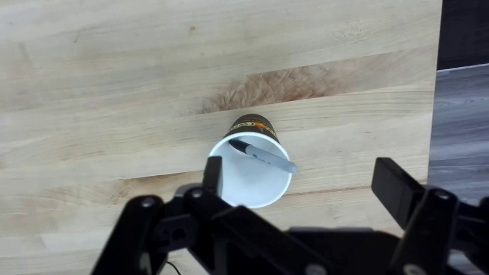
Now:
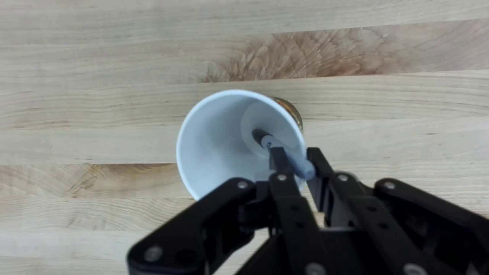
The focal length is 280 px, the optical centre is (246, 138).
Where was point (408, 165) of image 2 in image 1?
[354, 155]
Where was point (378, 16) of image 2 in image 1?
[321, 56]
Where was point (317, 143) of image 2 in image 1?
[289, 147]
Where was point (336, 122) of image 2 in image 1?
[300, 131]
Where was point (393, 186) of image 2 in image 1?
on the gripper
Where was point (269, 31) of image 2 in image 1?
[244, 73]
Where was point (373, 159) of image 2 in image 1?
[329, 153]
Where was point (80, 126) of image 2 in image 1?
[111, 153]
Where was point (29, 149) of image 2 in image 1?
[75, 174]
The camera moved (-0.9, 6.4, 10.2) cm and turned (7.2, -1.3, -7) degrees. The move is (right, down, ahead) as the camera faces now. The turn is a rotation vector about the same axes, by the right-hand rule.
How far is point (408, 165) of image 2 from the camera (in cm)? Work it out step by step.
In image 1: (354, 155)
Lens distortion: small
Corrected for the turn = (354, 155) rotated by (-7.2, 1.3, 7) degrees = (358, 205)
Shift in x = 358 - 408 = -50 px
Pixels from centre = 358 - 246 = 112 px
Depth = (focal length * move right - pixels from centre * move ahead) / shift = (280 * (-0.9) - 112 * 10.2) / (-50) = (-252 - 1142.4) / (-50) = -1394.4 / (-50) = 27.9 cm
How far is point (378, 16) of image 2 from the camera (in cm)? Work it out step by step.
In image 1: (321, 56)
Lens distortion: small
Corrected for the turn = (321, 56) rotated by (-7.2, 1.3, 7) degrees = (333, 102)
Shift in y = 102 - 16 = 86 px
Pixels from centre = 102 - 138 = -36 px
Depth = (focal length * move down - pixels from centre * move ahead) / shift = (280 * 6.4 - (-36) * 10.2) / 86 = (1792 - (-367.2)) / 86 = 2159.2 / 86 = 25.1 cm
